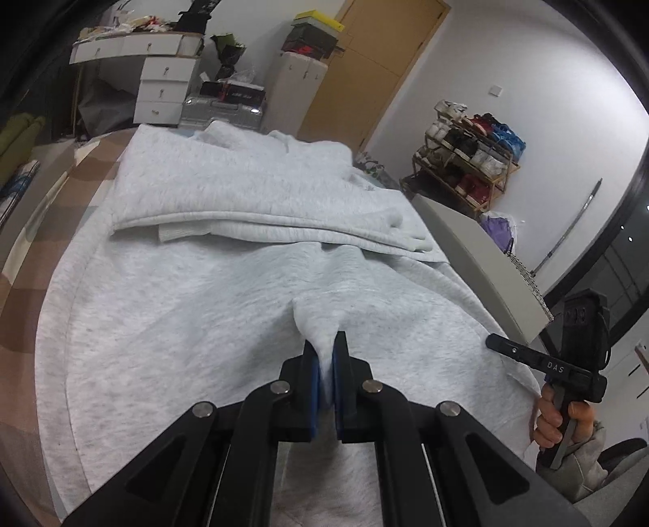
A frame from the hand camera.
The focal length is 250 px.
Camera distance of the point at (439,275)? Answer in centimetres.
Around 33.8 cm
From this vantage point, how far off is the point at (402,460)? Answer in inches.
Around 1.9 in
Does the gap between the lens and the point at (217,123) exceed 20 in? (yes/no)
No
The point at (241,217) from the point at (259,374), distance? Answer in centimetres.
Around 14.6 cm
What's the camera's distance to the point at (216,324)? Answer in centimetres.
Around 16.3 cm
